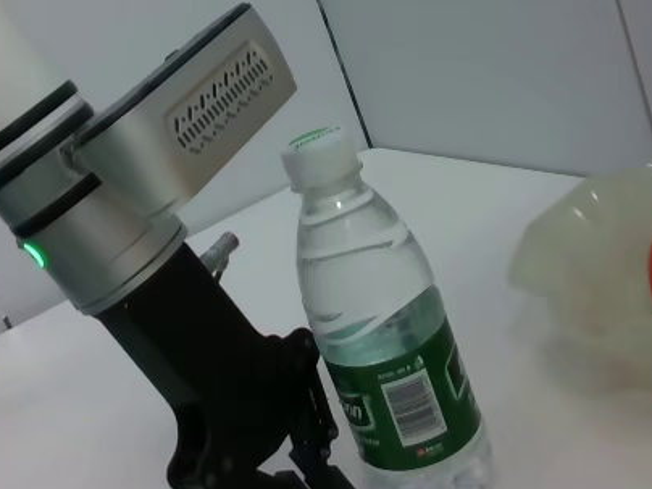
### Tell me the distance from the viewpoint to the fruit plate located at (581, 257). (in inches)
21.8 inches.

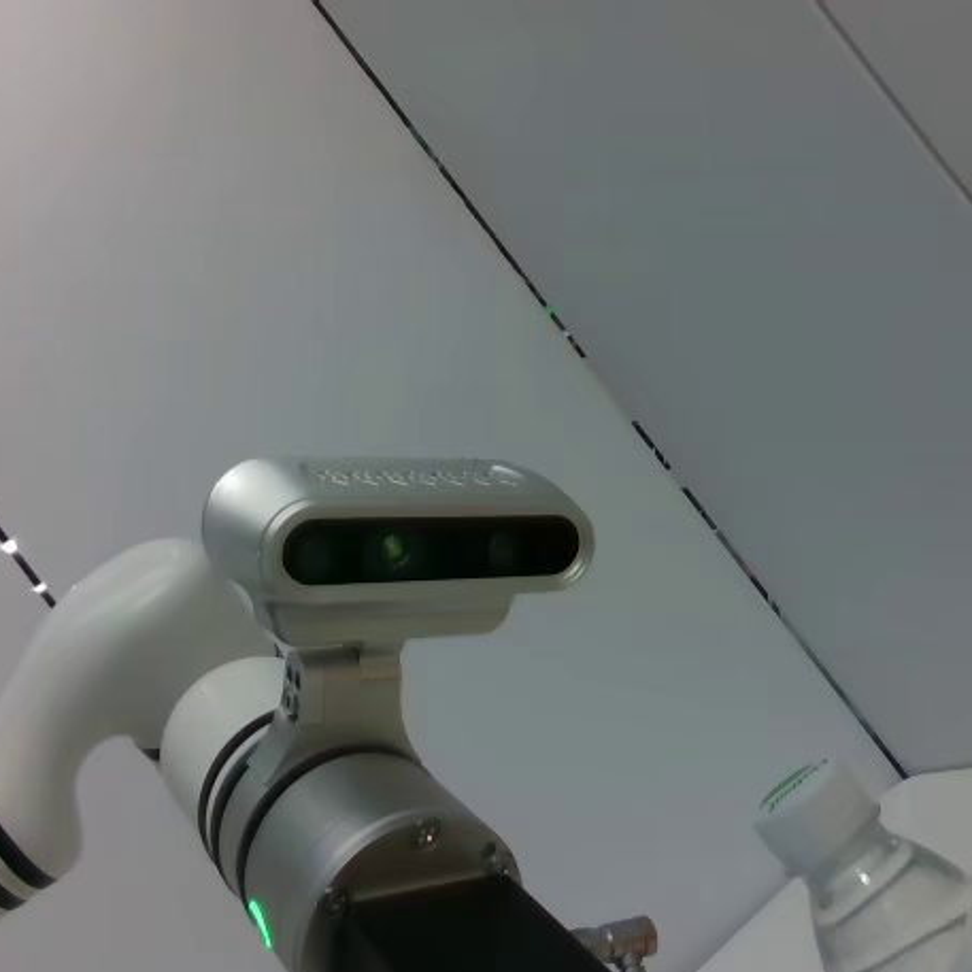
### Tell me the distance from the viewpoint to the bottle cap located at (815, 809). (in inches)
14.2 inches.

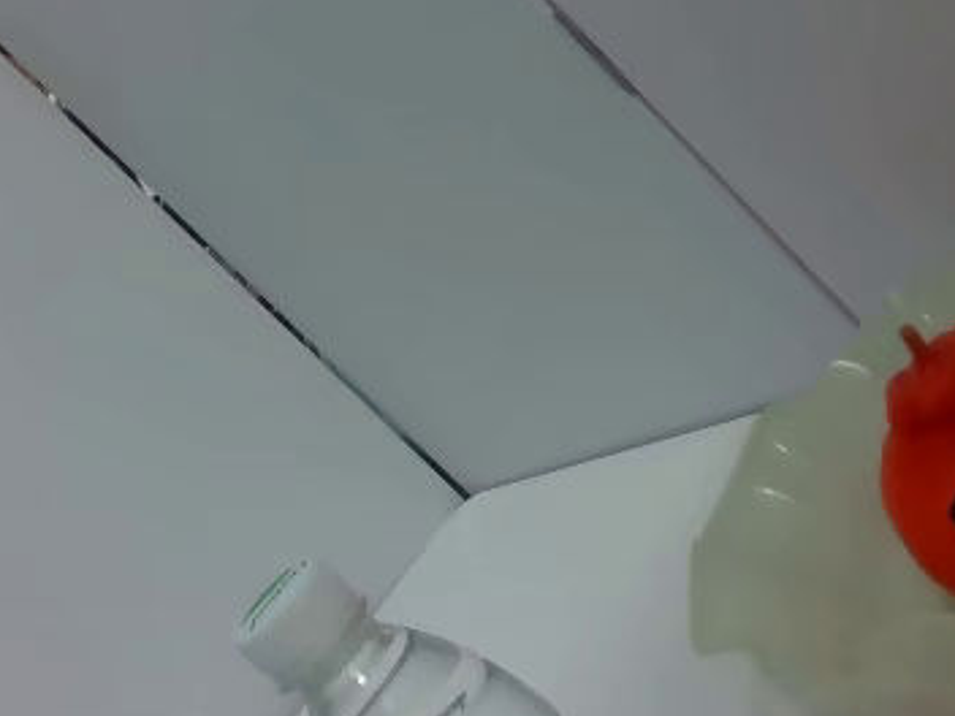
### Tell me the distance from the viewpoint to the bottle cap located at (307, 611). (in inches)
16.7 inches.

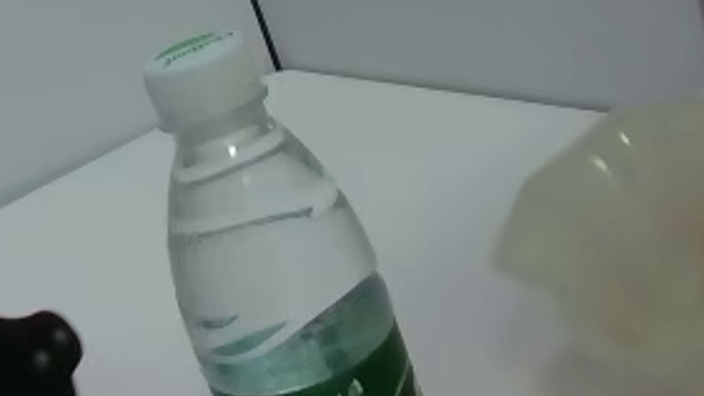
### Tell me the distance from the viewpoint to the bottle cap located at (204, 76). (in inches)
16.6 inches.

